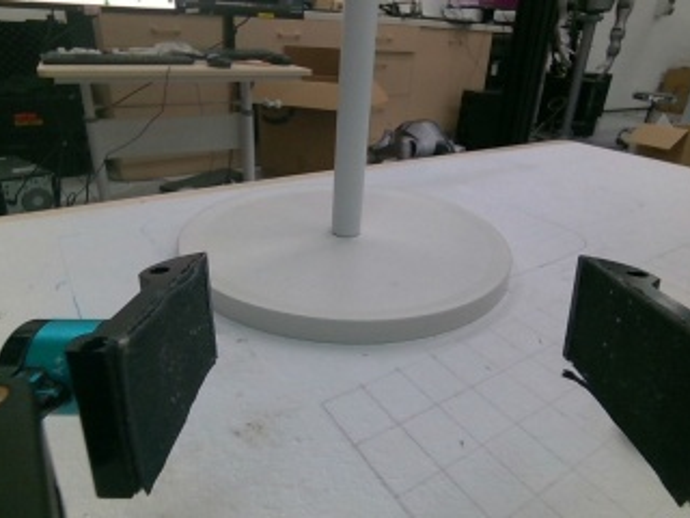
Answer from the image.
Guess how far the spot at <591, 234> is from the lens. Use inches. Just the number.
14.1
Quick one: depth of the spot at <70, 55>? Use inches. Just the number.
55.5
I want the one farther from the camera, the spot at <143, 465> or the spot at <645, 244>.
spot at <645, 244>
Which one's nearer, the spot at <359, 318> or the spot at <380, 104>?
spot at <359, 318>
